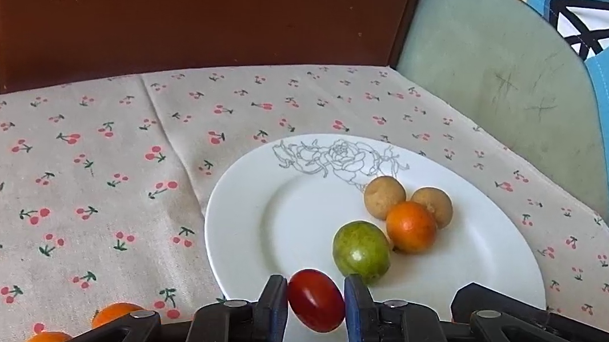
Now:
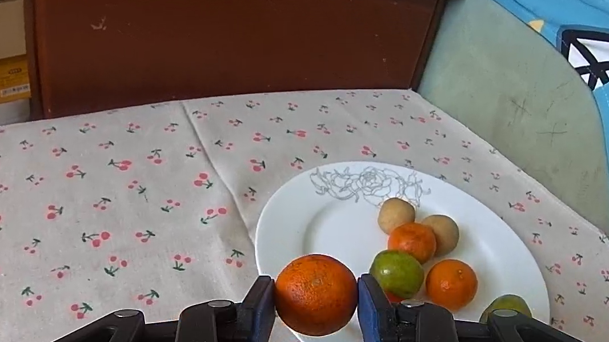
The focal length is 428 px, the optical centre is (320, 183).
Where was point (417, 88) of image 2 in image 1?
[396, 65]
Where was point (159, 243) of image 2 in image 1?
[100, 220]
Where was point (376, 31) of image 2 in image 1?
[351, 3]
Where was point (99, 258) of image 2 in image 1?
[35, 237]
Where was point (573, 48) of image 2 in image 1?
[562, 17]
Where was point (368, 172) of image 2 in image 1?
[339, 146]
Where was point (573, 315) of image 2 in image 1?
[570, 303]
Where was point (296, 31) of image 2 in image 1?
[265, 0]
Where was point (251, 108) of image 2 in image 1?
[215, 80]
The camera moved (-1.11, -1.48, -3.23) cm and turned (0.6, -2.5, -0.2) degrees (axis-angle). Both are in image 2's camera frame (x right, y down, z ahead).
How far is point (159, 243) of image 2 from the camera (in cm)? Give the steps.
Match in image 1: (100, 220)
Lens distortion: too large to triangulate
Depth: about 24.5 cm
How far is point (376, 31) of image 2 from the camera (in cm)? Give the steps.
Match in image 1: (351, 3)
Lens distortion: too large to triangulate
Depth: about 44.9 cm
